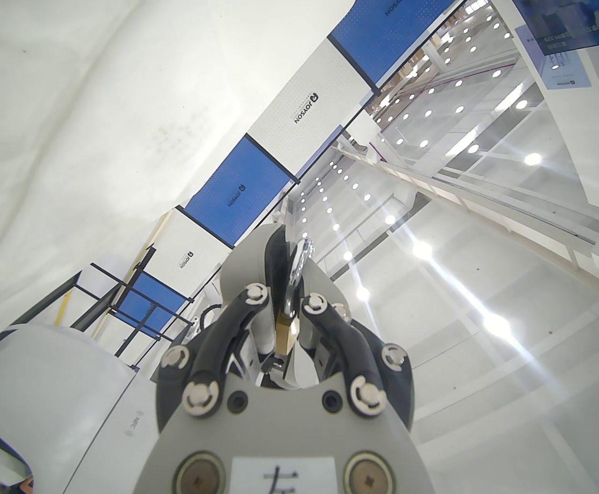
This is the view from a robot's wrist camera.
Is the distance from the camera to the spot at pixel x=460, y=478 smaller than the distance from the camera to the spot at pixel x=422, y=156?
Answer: yes
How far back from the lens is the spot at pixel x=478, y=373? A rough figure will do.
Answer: 6.0 metres
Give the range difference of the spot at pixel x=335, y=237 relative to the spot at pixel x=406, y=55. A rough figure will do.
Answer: 10.2 metres
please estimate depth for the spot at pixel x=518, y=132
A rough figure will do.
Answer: 7.7 metres
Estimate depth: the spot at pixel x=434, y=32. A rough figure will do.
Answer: 2.3 metres
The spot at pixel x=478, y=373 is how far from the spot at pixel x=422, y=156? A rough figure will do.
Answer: 9.5 metres
